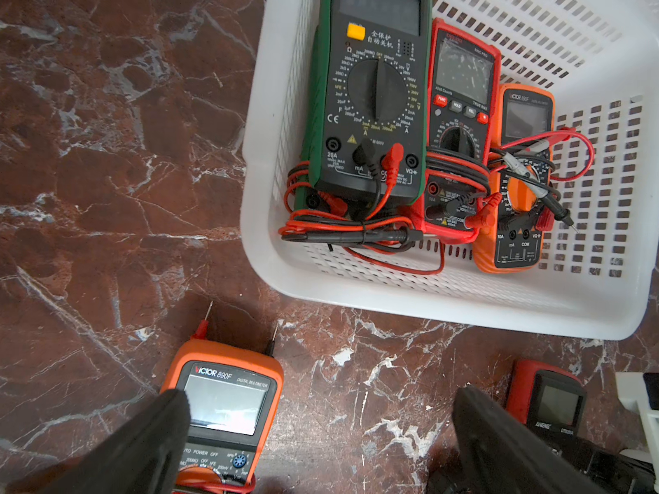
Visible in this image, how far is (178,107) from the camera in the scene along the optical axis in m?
0.219

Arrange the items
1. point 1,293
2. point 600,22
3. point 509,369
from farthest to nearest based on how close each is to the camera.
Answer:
point 509,369
point 600,22
point 1,293

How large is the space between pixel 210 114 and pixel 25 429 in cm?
25.5

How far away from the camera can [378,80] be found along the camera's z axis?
0.193m

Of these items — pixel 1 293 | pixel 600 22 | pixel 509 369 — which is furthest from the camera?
pixel 509 369

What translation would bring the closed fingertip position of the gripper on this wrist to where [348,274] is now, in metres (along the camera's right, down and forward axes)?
(0.015, -0.034, 0.077)

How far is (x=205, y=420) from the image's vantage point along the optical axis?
190mm

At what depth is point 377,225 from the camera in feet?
0.624

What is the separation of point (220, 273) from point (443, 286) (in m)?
0.180

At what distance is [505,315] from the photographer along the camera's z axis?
20.1 centimetres

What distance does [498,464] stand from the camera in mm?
75

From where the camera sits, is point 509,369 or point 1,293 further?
point 509,369

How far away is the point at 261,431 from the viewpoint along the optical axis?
204mm

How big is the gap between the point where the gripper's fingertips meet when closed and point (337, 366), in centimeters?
18.4

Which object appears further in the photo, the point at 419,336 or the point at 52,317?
the point at 419,336

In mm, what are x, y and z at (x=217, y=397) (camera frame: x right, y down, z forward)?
(-79, 99, 192)

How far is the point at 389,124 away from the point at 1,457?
346mm

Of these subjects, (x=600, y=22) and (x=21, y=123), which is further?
(x=600, y=22)

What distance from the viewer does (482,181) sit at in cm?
24.1

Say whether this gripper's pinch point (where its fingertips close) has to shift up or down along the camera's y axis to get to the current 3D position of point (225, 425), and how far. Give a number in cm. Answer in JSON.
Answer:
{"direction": "down", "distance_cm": 6.8}

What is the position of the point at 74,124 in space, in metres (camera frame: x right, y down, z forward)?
(-0.187, -0.084, 0.196)

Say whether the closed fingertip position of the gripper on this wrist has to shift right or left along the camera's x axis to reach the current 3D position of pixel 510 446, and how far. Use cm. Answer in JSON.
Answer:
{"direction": "right", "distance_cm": 4.7}

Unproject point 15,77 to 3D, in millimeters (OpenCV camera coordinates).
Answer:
(-219, -110, 184)

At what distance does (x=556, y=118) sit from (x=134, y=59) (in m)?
0.421

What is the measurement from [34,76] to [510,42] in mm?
391

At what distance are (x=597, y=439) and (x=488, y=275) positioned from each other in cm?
31.8

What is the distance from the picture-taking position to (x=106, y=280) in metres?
0.204
